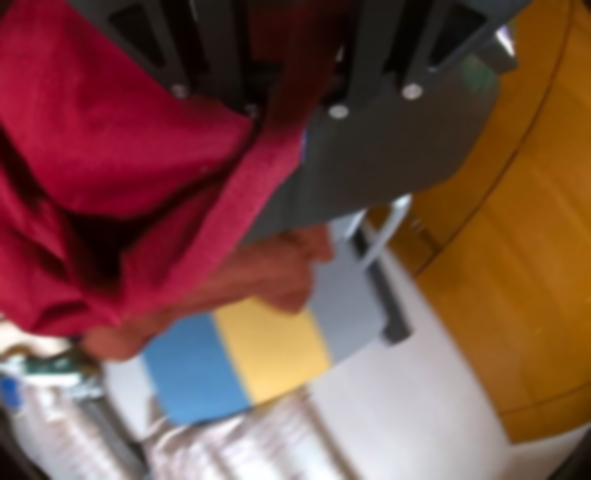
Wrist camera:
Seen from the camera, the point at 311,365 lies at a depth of 92 cm.
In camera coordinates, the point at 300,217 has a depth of 55 cm.
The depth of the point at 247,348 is 87 cm.
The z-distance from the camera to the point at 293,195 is 48 cm.
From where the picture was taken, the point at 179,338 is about 81 cm away.
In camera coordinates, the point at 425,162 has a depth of 64 cm.
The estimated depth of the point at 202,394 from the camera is 75 cm.
